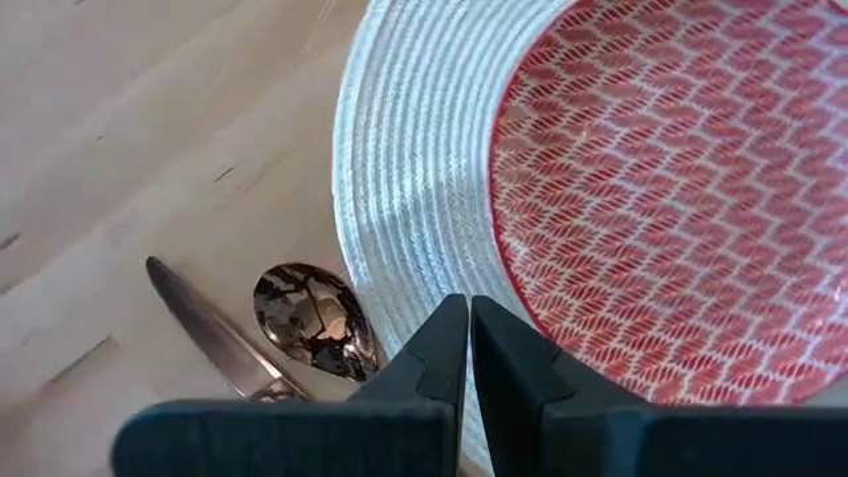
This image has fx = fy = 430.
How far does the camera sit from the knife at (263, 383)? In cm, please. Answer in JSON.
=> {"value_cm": 19.6}
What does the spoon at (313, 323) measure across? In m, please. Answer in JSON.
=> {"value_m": 0.038}
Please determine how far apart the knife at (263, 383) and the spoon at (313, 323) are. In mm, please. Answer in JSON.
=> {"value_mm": 45}
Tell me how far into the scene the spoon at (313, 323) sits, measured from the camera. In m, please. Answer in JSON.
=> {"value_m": 0.179}
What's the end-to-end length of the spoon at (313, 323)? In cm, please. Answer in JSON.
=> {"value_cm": 5.6}
